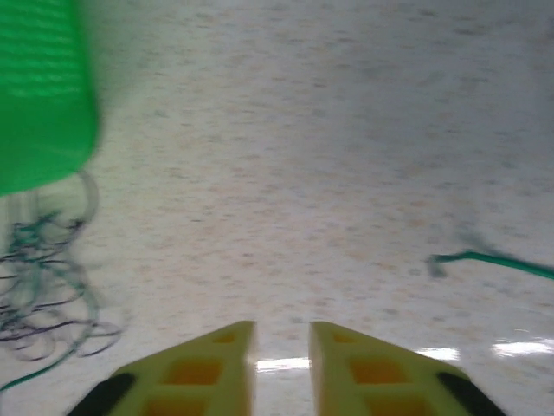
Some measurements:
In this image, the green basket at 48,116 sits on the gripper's left.
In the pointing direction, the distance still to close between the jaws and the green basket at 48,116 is 11.6 centimetres.
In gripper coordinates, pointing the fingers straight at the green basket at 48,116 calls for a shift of 12.6 centimetres left and 3.8 centimetres up.
